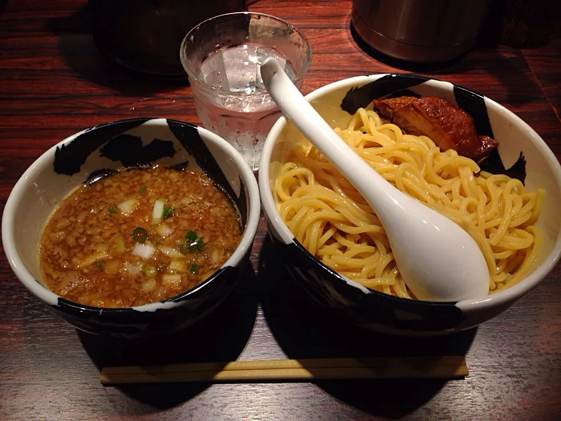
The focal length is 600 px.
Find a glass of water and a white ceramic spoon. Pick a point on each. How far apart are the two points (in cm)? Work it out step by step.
Glass of water: pixel (239, 75), depth: about 43.1 cm
White ceramic spoon: pixel (399, 213), depth: about 31.1 cm
Difference across the image: about 13.3 cm
Depth difference = 43.1 - 31.1 = 12.0 cm
Straight-line distance = sqrt(difference across the image^2 + depth difference^2) = sqrt(13.3^2 + 12.0^2) = 17.9 cm
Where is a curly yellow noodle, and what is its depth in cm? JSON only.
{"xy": [422, 180], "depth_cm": 34.8}
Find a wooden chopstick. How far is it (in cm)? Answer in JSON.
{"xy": [290, 370], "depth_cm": 32.3}
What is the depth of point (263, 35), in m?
0.44
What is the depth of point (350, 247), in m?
0.33
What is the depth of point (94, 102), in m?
0.47
